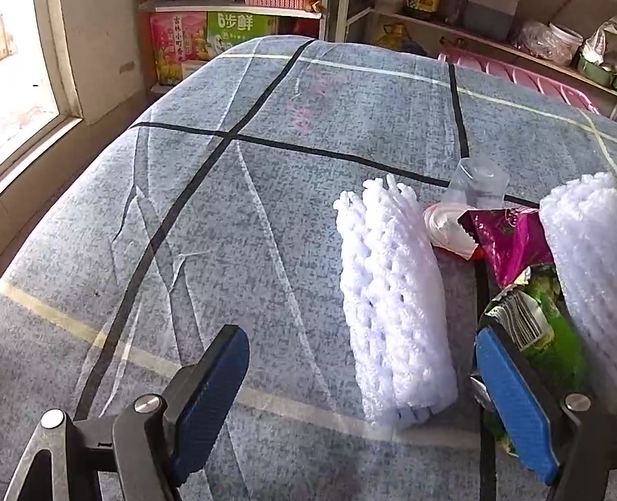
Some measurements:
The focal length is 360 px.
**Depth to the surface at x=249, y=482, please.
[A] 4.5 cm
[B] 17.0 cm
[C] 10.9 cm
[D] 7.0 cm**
[C] 10.9 cm

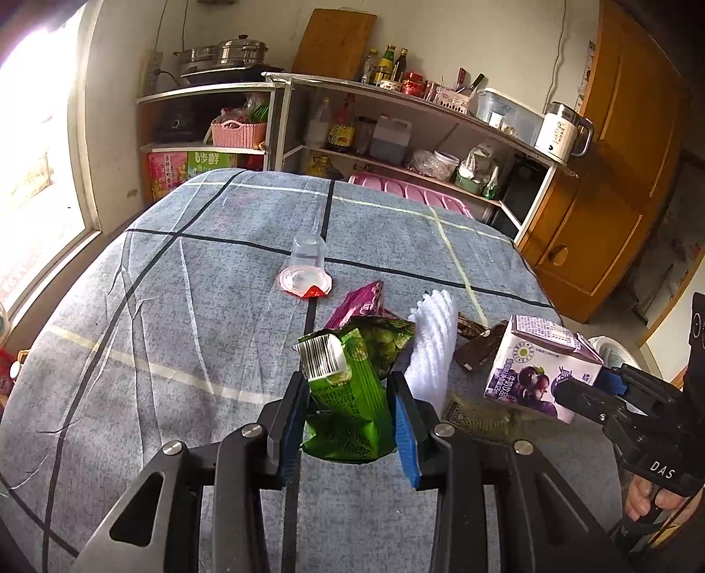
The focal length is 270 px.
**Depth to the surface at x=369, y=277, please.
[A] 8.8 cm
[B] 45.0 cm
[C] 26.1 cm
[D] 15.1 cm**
[C] 26.1 cm

